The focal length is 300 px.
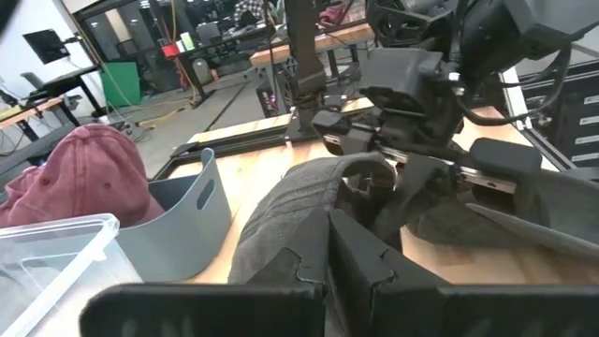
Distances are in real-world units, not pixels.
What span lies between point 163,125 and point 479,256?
4.281m

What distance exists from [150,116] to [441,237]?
15.683 ft

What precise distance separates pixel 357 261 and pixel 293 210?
0.186 ft

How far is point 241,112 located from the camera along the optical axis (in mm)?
3539

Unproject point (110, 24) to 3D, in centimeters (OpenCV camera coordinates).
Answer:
(-280.3, -216.0, 441.4)

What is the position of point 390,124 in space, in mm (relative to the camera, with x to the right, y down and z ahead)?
(73, -39, 248)

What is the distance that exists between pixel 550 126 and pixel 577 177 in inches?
11.19

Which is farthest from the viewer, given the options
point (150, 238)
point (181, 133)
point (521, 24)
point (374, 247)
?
point (181, 133)

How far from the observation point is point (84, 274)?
272 mm

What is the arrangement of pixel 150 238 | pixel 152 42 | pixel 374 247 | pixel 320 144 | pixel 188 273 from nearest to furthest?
1. pixel 374 247
2. pixel 150 238
3. pixel 188 273
4. pixel 320 144
5. pixel 152 42

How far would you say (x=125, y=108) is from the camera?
4.532m

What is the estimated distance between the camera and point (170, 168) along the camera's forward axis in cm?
73.9

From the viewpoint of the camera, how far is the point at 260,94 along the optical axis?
2736mm

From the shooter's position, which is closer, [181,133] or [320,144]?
[320,144]

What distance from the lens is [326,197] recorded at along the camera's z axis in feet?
0.392

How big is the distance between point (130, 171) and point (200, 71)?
4.750m

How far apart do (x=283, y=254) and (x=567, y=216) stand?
0.387 metres

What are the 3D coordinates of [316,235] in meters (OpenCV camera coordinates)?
(0.004, 0.017, 0.082)

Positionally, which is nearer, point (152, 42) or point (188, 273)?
point (188, 273)

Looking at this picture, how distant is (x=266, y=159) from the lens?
2.204ft

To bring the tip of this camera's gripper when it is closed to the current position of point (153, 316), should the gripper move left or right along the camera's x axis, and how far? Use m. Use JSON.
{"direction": "left", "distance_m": 0.028}

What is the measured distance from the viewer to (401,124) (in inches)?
9.56

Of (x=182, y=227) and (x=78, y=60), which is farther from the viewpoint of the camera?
(x=78, y=60)

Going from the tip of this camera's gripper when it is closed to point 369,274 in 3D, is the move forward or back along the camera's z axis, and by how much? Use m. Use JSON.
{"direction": "back", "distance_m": 0.046}

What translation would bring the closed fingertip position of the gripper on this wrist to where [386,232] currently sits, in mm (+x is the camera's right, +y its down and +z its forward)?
(50, 24, 106)

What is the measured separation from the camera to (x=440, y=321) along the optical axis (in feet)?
0.124

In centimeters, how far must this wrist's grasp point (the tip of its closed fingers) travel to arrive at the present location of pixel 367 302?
4.6
